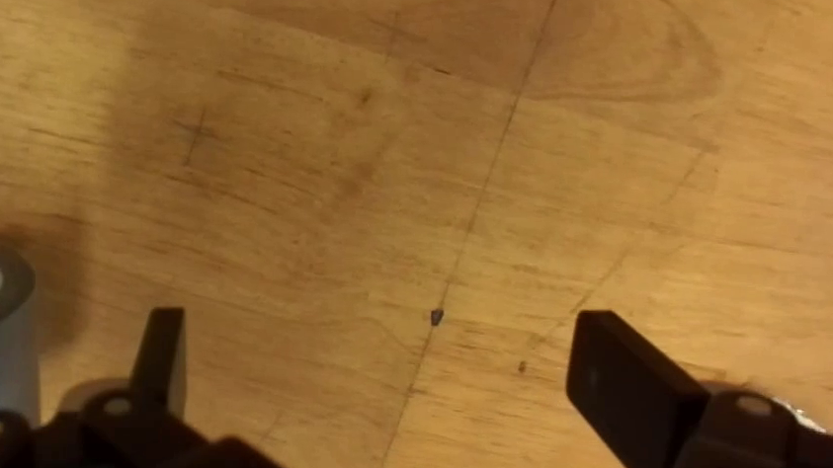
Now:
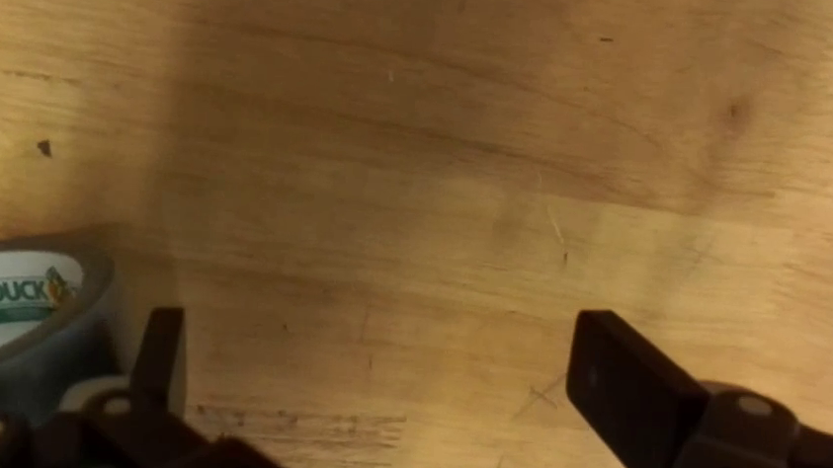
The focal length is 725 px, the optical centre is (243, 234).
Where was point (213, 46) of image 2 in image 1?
out of view
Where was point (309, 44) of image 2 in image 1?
out of view
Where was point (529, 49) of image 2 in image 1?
out of view
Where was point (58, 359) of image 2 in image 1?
moved
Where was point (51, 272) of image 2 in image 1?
moved
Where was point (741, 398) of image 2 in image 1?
on the gripper
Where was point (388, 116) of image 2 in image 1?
out of view
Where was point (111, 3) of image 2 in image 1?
out of view
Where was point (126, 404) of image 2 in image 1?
on the gripper
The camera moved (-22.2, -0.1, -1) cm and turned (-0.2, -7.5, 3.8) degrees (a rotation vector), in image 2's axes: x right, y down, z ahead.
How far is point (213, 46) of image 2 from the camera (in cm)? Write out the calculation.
Same point in image 1: out of view, so can't triangulate
Estimated depth ≈ 19.0 cm
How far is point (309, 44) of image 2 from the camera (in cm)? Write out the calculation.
Same point in image 1: out of view, so can't triangulate
Estimated depth ≈ 19.3 cm
